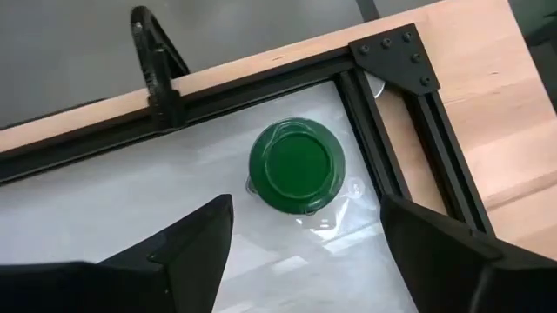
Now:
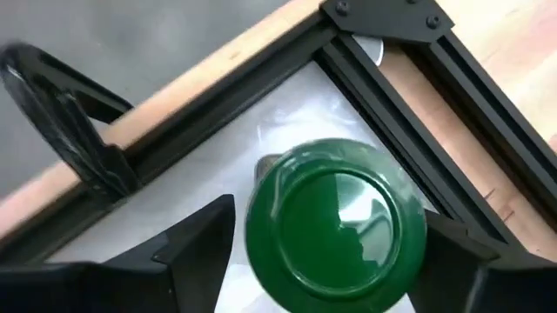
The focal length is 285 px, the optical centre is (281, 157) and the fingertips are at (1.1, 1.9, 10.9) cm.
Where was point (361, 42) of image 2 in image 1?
[369, 78]
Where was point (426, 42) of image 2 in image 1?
[416, 93]
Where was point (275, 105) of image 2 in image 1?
[294, 102]
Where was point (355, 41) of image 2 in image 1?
[365, 76]
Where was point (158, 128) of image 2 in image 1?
[208, 90]
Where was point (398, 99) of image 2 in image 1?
[382, 128]
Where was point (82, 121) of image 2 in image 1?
[162, 68]
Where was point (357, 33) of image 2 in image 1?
[368, 71]
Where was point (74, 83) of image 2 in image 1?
[163, 42]
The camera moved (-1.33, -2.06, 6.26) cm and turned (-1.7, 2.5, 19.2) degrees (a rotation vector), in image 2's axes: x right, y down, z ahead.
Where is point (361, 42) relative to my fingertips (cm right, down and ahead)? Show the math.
Same point in image 1: (369, 78)
Lens distortion: small
Without the rotation = (369, 78) rotated by (1.7, -2.5, -19.2) degrees = (324, 47)
Shift in x = 324 - 361 = -37 px
Pixels from centre = 324 - 281 = 43 px
Depth = (focal length × move right - pixels from centre × move ahead) / shift = (285 × (-1.33) - 43 × 6.26) / (-37) = (-379.05 - 269.18) / (-37) = -648.23 / (-37) = 17.5 cm
Right of the camera = (x - centre x) × depth / focal length = (361 - 281) × 17.5 / 285 = 4.9 cm
Down from the camera = (y - centre y) × depth / focal length = (42 - 157) × 17.5 / 285 = -7.1 cm
From the fingertips = (right, down, depth) - fingertips = (4.9, -7.1, 17.5) - (1.1, 1.9, 10.9) = (3.8, -9.0, 6.6) cm
Between the fingers? no
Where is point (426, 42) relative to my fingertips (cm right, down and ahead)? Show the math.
Same point in image 1: (416, 93)
Lens distortion: small
Without the rotation = (416, 93) rotated by (1.7, -2.5, -19.2) degrees = (373, 47)
Shift in x = 373 - 426 = -53 px
Pixels from centre = 373 - 281 = 92 px
Depth = (focal length × move right - pixels from centre × move ahead) / shift = (285 × (-1.33) - 92 × 6.26) / (-53) = (-379.05 - 575.92) / (-53) = -954.97 / (-53) = 18.0 cm
Right of the camera = (x - centre x) × depth / focal length = (426 - 281) × 18.0 / 285 = 9.2 cm
Down from the camera = (y - centre y) × depth / focal length = (42 - 157) × 18.0 / 285 = -7.3 cm
From the fingertips = (right, down, depth) - fingertips = (9.2, -7.3, 18.0) - (1.1, 1.9, 10.9) = (8.1, -9.2, 7.1) cm
Between the fingers? no
